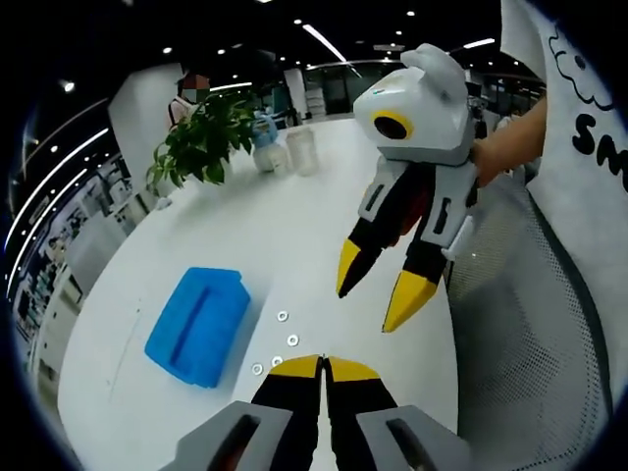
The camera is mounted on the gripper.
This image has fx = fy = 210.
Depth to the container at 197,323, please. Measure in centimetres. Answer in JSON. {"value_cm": 28}
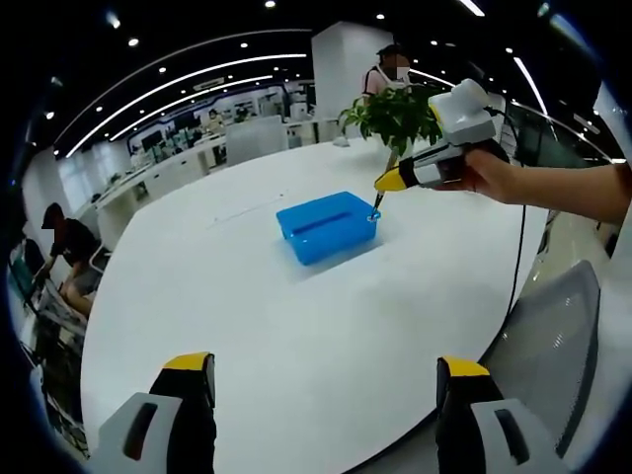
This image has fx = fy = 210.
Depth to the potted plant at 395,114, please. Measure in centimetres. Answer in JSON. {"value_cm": 52}
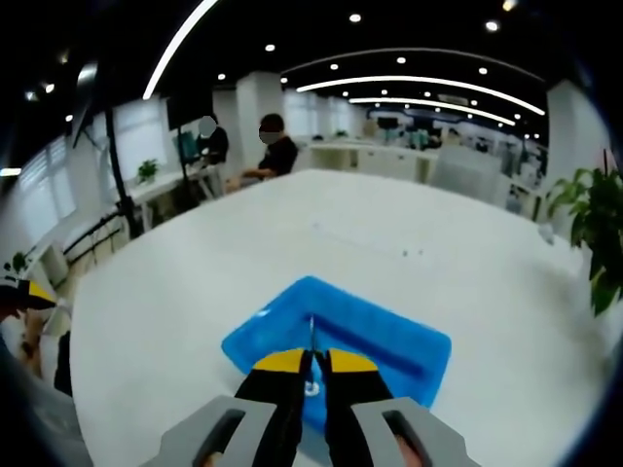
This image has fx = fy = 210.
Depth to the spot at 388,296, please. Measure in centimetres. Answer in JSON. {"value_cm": 26}
